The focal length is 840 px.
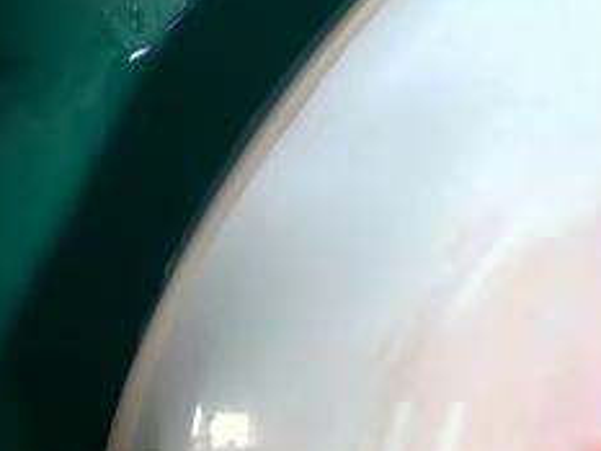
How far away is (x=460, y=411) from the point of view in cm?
11.0

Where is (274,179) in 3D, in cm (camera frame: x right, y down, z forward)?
(-0.3, -0.5, 8.9)

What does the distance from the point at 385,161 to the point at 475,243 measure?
0.052 feet

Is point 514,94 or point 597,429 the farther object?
point 597,429

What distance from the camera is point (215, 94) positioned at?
0.084m

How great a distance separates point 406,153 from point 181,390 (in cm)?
3.6

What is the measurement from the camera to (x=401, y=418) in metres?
0.107

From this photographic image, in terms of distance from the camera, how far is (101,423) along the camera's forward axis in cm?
9.5

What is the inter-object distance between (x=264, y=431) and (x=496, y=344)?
0.030 meters

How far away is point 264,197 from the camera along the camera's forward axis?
8.9 centimetres

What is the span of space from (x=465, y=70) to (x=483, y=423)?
0.046 m

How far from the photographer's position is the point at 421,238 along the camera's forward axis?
97mm

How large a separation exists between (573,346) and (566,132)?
28 millimetres

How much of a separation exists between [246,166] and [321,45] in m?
0.014

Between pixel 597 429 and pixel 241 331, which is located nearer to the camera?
pixel 241 331

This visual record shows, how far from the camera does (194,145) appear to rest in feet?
0.281

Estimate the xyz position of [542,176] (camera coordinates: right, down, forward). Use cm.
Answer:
(2.5, -0.5, 9.9)

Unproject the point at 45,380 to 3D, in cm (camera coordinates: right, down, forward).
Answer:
(-2.8, 1.7, 9.0)

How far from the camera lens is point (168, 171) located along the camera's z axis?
3.38 inches

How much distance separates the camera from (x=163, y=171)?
86 mm
